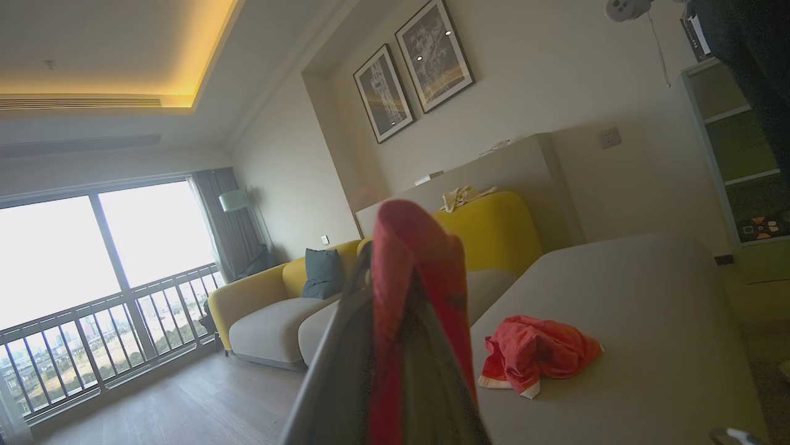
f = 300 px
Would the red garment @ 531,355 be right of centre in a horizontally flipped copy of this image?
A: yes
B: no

B

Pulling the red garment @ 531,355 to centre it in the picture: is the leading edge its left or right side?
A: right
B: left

B

